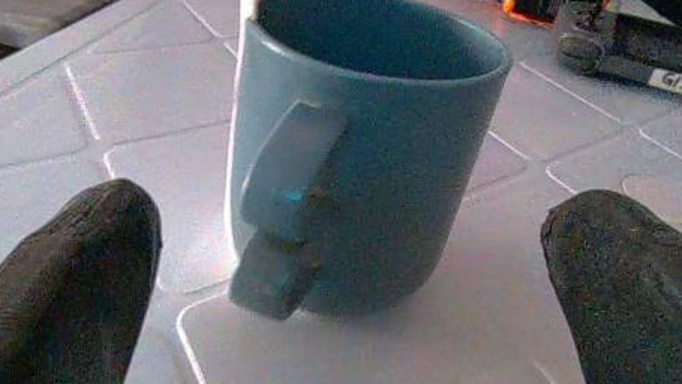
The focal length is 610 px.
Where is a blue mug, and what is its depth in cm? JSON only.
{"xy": [367, 90], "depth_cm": 14.0}
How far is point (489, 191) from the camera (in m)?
0.27
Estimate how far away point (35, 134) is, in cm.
26.4
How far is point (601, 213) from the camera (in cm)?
8.8
